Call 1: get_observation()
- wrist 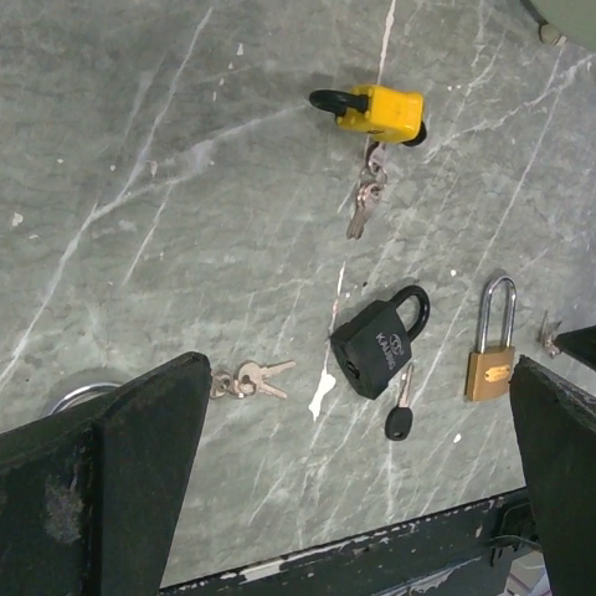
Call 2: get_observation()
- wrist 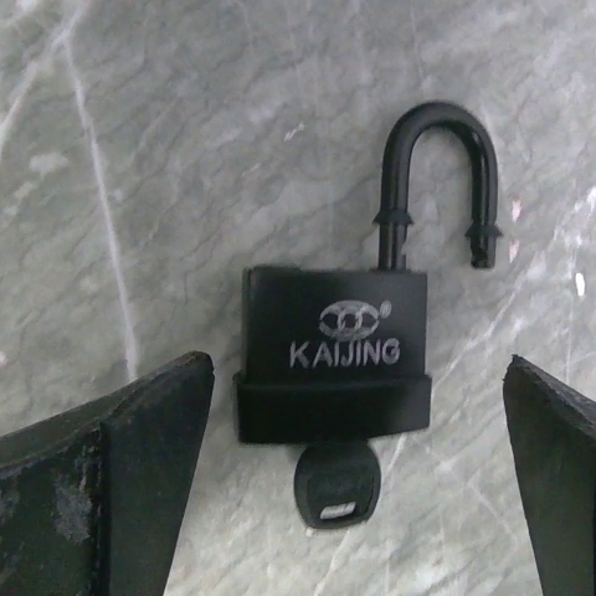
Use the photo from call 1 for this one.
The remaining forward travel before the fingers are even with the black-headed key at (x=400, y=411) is 0.12 m.
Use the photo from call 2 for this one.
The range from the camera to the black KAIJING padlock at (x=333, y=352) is 0.15 m.
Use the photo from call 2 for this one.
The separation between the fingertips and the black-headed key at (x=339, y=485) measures 0.04 m.
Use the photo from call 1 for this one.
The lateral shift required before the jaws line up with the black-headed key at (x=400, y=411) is 0.02 m right.
